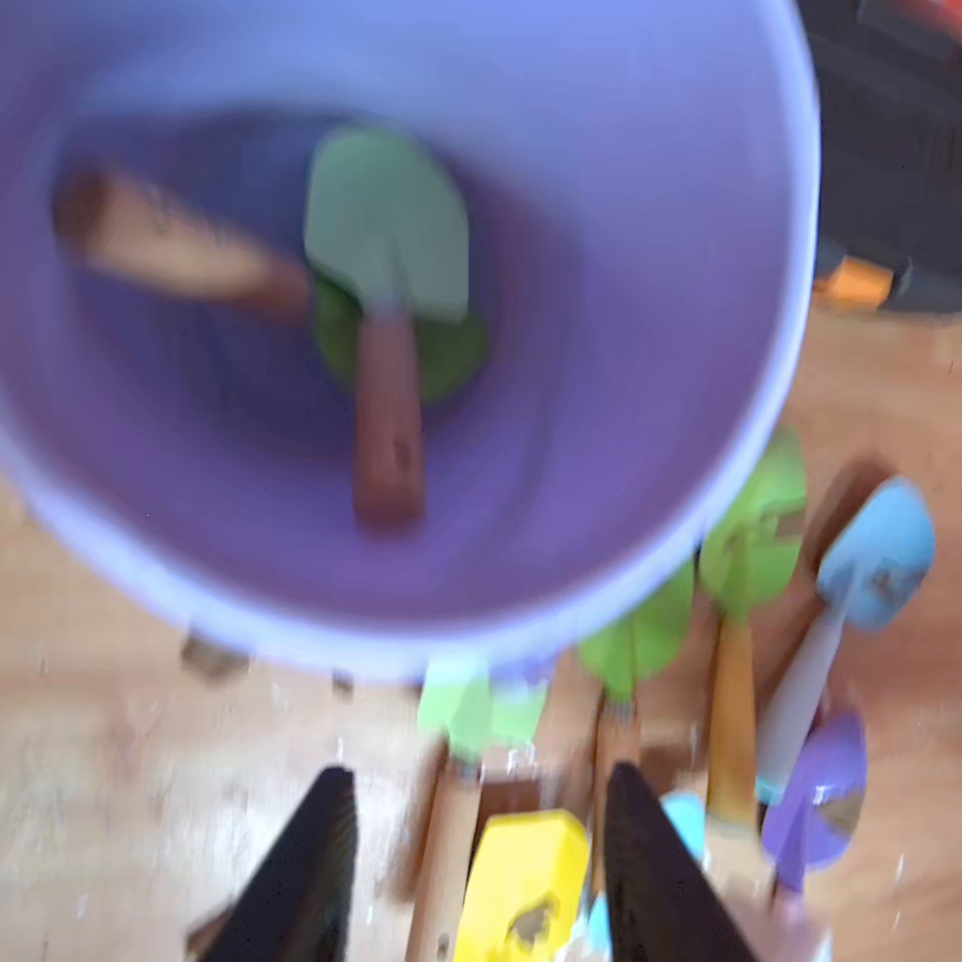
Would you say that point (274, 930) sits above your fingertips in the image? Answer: No.
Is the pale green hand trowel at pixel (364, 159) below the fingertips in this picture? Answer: No.
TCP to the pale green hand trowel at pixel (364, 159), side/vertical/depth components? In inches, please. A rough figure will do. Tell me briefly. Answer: About 2 in left, 2 in up and 9 in forward.
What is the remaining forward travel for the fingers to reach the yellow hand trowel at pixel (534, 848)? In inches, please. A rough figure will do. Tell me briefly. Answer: The yellow hand trowel at pixel (534, 848) is 6 in ahead.
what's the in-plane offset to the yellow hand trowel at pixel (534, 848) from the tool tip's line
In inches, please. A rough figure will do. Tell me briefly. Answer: Jog 1 in right and 10 in down.
